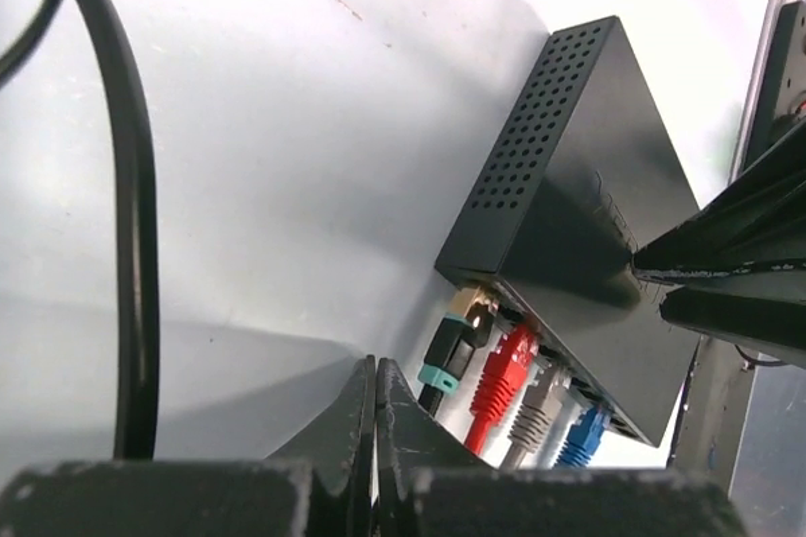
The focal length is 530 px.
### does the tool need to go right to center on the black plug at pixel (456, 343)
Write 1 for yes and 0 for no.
1

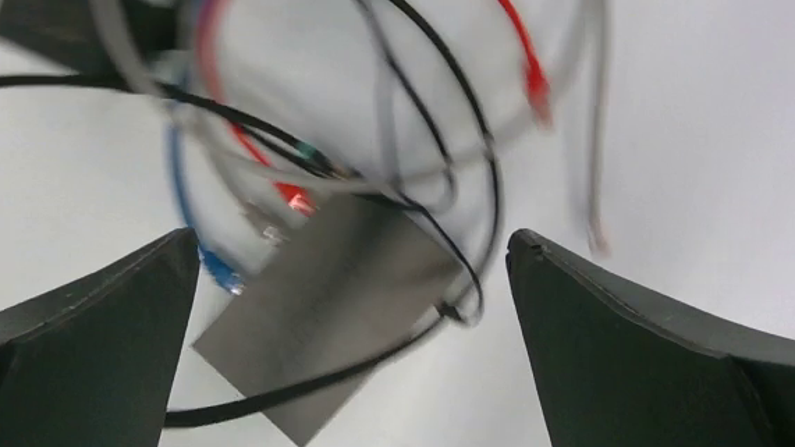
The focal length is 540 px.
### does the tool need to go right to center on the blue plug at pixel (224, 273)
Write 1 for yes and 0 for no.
0

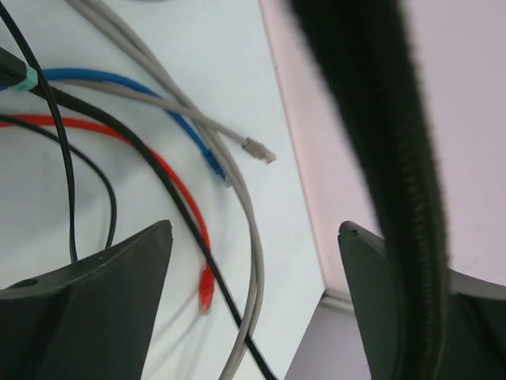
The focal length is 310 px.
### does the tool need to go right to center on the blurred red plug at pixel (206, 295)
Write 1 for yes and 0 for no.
0

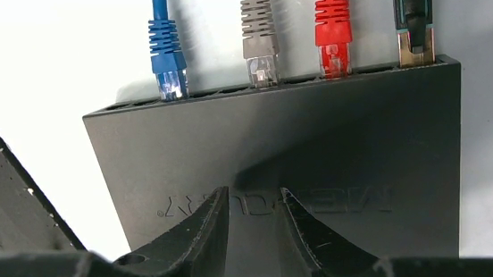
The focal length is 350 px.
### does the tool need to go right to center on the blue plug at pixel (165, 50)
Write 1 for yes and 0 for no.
0

